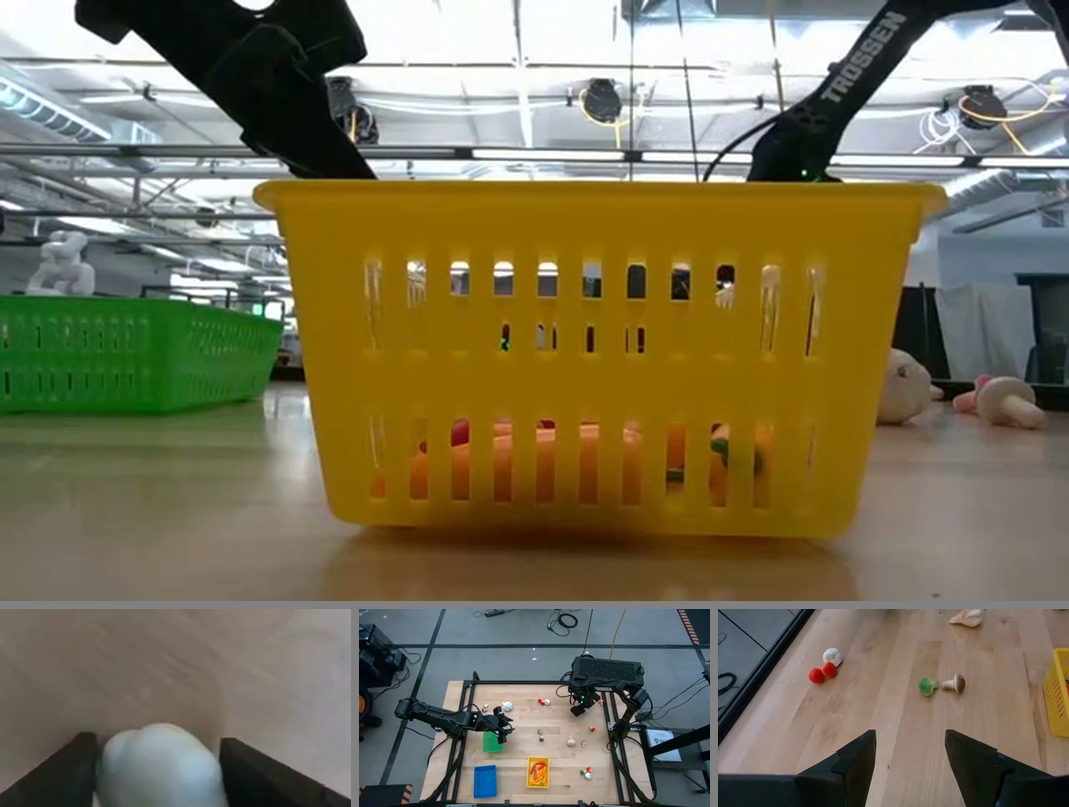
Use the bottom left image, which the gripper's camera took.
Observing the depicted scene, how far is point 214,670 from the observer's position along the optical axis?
9.9cm

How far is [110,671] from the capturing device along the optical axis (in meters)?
0.092

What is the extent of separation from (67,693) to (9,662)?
16mm

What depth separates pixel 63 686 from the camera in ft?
0.299

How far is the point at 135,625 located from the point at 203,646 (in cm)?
1.8

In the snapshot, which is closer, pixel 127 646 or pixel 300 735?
pixel 127 646

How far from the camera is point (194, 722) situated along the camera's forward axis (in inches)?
4.23

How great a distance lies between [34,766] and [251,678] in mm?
65

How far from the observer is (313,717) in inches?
4.61

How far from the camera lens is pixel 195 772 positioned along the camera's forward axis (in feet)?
0.302

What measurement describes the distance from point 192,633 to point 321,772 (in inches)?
2.81

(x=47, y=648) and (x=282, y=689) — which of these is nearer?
(x=47, y=648)

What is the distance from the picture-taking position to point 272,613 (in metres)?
0.094

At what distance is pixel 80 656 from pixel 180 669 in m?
0.025

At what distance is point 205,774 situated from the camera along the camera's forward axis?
0.093m

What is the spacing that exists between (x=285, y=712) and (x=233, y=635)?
0.103 feet

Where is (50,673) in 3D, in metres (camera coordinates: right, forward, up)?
(-0.031, 0.088, 0.008)

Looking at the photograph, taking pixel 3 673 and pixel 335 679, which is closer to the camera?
pixel 3 673

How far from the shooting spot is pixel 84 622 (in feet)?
0.272

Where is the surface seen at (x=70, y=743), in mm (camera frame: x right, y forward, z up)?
(-27, 95, -9)

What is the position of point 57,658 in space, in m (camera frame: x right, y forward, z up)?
(-0.028, 0.086, 0.012)
